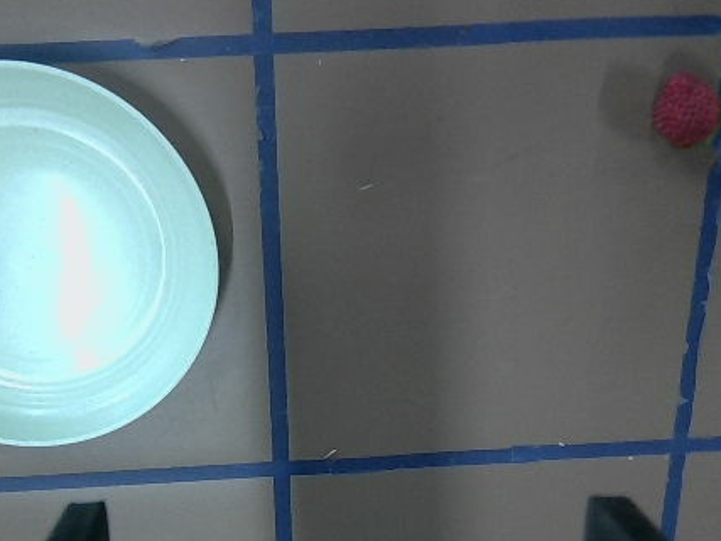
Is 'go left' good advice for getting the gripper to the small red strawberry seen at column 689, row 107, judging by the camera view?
No.
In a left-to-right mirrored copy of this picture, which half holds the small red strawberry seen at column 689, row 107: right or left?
Left.
